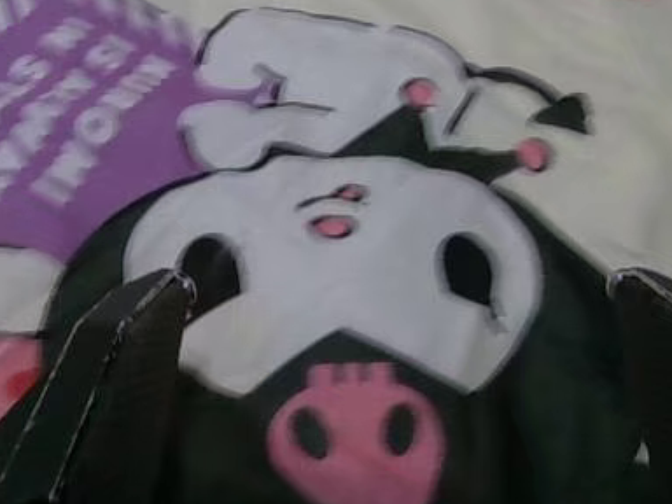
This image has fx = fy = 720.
Checking the spot at (324, 501) against the spot at (387, 181), the one with less depth is the spot at (324, 501).
Checking the spot at (646, 100) against the spot at (86, 123), the one with less depth is the spot at (86, 123).
Checking the spot at (263, 130) against the spot at (286, 289), the one with less depth is the spot at (286, 289).
The camera sees the spot at (525, 28) at a depth of 25.2cm.
The Euclidean distance from the spot at (263, 130) to the spot at (286, 289) measures 5.2cm.
The actual distance between the spot at (387, 181) and the spot at (646, 100) is close to 10.8cm.
The spot at (525, 28) lies at a distance from the spot at (324, 501) of about 18.2cm.
